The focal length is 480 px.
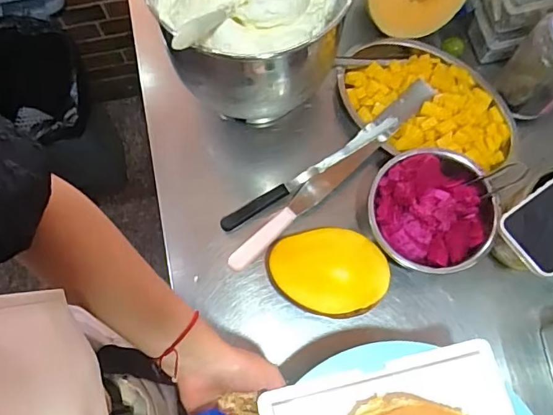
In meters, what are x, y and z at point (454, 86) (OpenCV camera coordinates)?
(0.249, -0.167, 0.696)

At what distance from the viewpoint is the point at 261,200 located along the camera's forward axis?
650mm

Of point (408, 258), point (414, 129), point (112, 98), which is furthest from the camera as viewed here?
point (112, 98)

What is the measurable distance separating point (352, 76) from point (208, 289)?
36.2 cm

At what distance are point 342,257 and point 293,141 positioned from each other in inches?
8.08

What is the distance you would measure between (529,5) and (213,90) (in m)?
0.429

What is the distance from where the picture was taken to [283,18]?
23.53 inches

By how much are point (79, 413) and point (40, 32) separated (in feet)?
3.582

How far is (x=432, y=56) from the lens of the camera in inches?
27.85

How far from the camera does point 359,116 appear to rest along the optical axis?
67.9 centimetres

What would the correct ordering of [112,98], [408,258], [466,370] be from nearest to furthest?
[466,370], [408,258], [112,98]

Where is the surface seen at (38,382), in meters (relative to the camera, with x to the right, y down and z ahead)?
(-0.115, 0.085, 0.222)

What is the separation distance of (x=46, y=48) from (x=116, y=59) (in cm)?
23.4

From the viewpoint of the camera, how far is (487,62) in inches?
29.24

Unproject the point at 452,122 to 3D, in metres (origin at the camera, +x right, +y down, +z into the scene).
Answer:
(0.233, -0.111, 0.656)

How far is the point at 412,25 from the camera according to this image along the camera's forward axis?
716 mm

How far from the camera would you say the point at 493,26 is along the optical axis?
69.8 cm

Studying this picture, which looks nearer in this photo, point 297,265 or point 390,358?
point 390,358

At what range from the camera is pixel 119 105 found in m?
1.464

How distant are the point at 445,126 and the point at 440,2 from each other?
6.92 inches

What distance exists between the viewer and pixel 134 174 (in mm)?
1448

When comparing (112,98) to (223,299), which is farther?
(112,98)

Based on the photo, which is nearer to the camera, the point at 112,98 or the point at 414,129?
the point at 414,129
